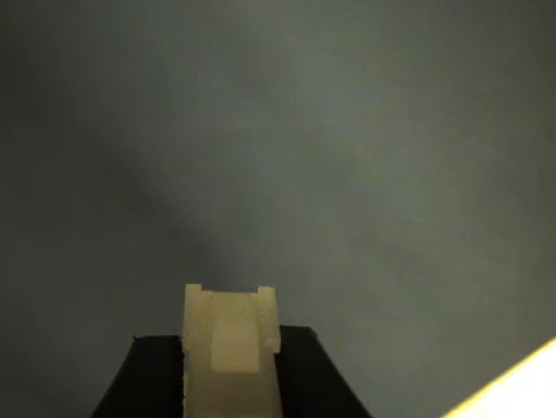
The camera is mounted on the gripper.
> How far is the surface at (4, 17) from where the picture was taken?
[A] 21 cm
[B] 43 cm
A
> Tell me the distance from the camera to the surface at (188, 83).
[A] 6 cm
[B] 22 cm
[C] 3 cm
[D] 11 cm
B
> What is the direct line distance between the surface at (4, 17) and the surface at (129, 29)? Round it.
3 cm
> What's the distance from my viewpoint to the surface at (357, 344)?
[A] 16 cm
[B] 25 cm
B
